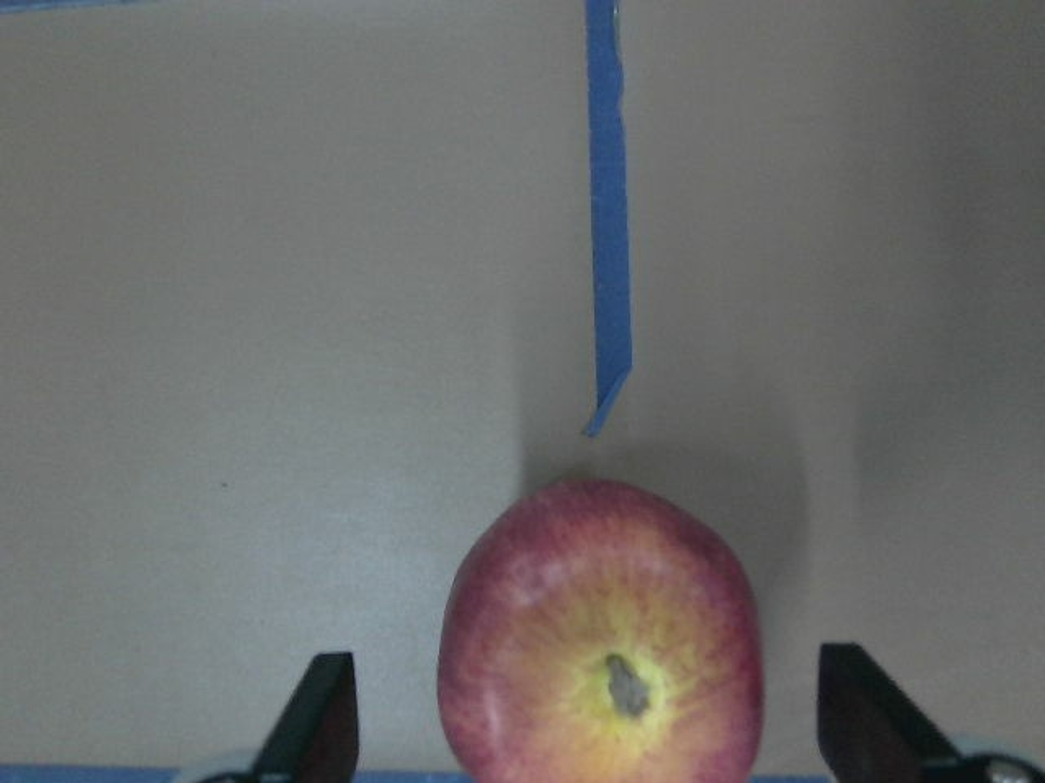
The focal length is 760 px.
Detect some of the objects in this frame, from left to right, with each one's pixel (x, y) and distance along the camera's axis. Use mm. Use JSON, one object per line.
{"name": "red apple", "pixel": [596, 632], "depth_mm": 155}
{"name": "blue tape strip", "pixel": [609, 227], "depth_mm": 210}

